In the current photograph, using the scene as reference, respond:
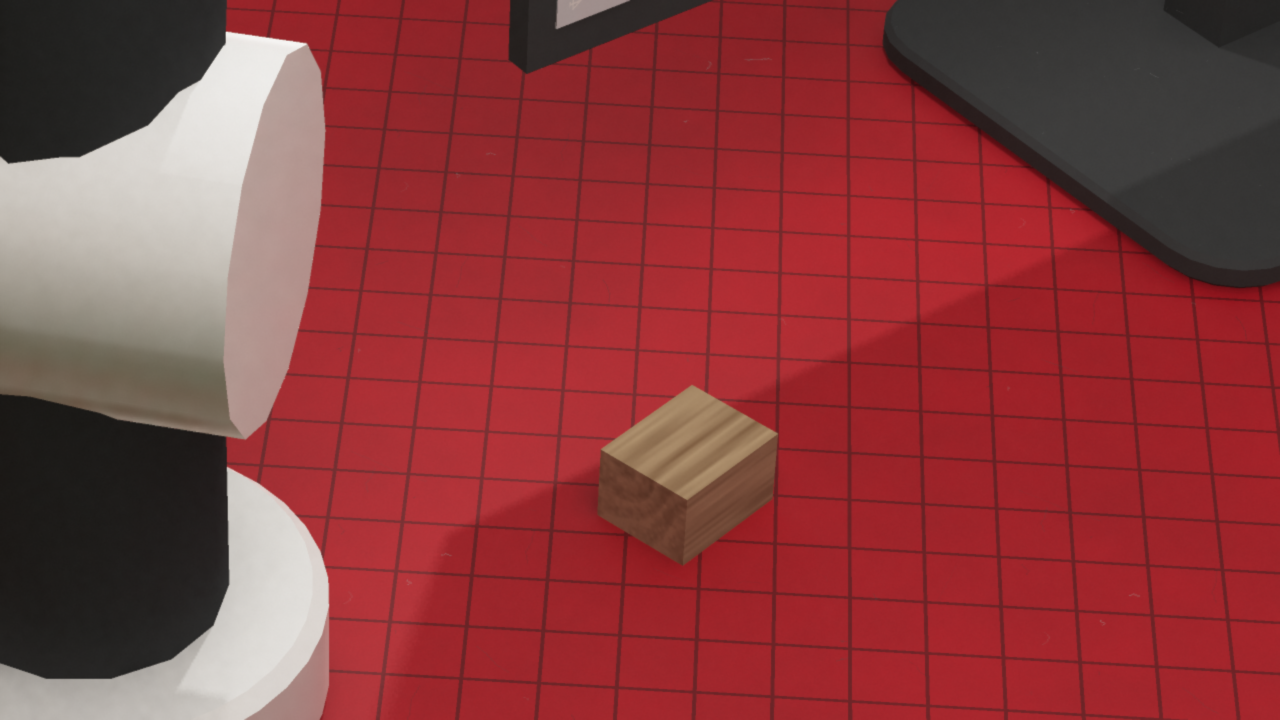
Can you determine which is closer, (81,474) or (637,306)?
(81,474)

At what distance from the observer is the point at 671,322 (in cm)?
120.1

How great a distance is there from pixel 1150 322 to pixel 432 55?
0.800 ft

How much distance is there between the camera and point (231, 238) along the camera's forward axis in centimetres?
92.8

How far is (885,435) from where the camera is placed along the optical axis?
1.166 metres

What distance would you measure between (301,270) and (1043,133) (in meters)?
0.332

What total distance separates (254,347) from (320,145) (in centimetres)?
6.3

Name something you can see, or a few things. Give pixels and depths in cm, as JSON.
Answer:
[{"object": "block", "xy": [687, 474], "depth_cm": 111.3}]

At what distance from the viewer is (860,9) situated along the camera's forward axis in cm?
133.1

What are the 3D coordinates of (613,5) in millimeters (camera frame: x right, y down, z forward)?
(-7, -93, 1103)

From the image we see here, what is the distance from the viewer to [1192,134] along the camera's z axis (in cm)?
126.8

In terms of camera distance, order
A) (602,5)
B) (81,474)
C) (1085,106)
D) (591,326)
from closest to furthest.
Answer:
(81,474)
(602,5)
(591,326)
(1085,106)

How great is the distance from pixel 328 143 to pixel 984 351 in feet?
0.693

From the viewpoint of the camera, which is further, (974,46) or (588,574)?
(974,46)

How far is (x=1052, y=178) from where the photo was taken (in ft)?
4.132

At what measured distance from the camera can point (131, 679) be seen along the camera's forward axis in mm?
1024

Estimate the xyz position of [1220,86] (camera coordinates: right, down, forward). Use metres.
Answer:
(0.178, -0.084, 1.289)

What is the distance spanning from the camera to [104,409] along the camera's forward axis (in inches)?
38.07
